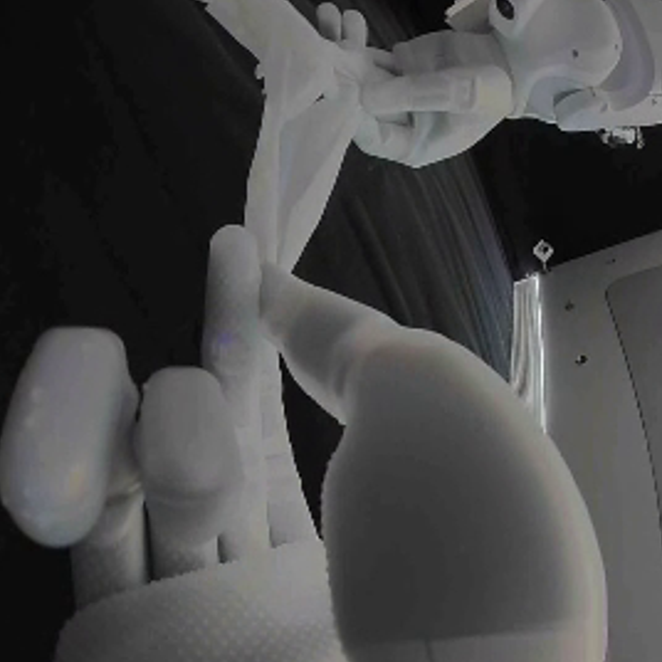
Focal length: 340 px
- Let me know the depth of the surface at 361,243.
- approximately 872 mm
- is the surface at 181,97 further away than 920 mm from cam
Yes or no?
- no
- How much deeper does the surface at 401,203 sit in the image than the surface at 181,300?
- approximately 661 mm
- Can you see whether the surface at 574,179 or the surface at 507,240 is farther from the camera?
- the surface at 507,240
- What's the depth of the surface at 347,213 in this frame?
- approximately 851 mm
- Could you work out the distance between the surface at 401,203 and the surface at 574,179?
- approximately 1946 mm
